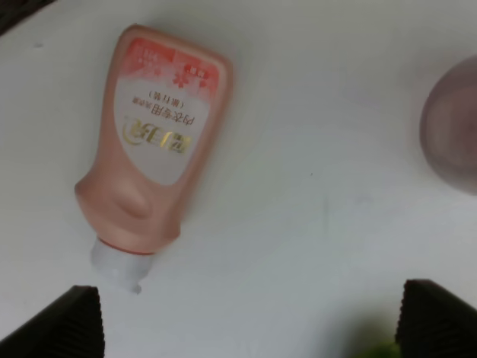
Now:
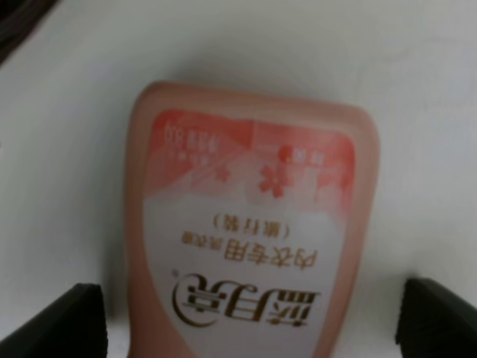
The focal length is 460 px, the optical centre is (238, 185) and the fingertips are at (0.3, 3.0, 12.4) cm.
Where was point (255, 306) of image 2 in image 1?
[161, 138]
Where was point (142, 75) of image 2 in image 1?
[128, 23]
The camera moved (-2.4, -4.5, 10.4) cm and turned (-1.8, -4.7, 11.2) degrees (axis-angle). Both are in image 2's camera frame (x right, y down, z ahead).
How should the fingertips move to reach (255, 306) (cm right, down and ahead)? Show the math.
Match in image 1: (161, 138)
Lens distortion: small
Without the rotation = (161, 138) rotated by (1.8, 4.7, -11.2) degrees = (190, 136)
Shift in y = 136 - 306 = -170 px
Pixels from centre = 136 - 185 = -49 px
Depth = (focal length * move down - pixels from centre * move ahead) / shift = (460 * (-4.5) - (-49) * 10.4) / (-170) = (-2070 - (-509.6)) / (-170) = -1560.4 / (-170) = 9.2 cm
Right of the camera = (x - centre x) * depth / focal length = (255 - 238) * 9.2 / 460 = 0.3 cm
Down from the camera = (y - centre y) * depth / focal length = (306 - 185) * 9.2 / 460 = 2.4 cm
Offset = (right, down, depth) - fingertips = (0.3, 2.4, 9.2) - (0.3, 3.0, 12.4) = (0.0, -0.6, -3.2) cm
Between the fingers? no
